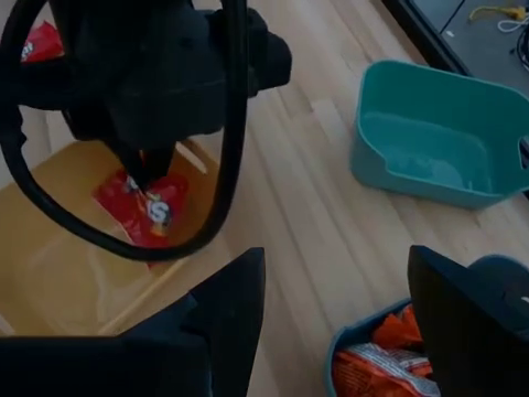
Compared with the jaws, the teal bin at (444, 122) is further to the right in the image.
Since the teal bin at (444, 122) won't move, the yellow bin at (31, 282) must go to the right in the image to meet it.
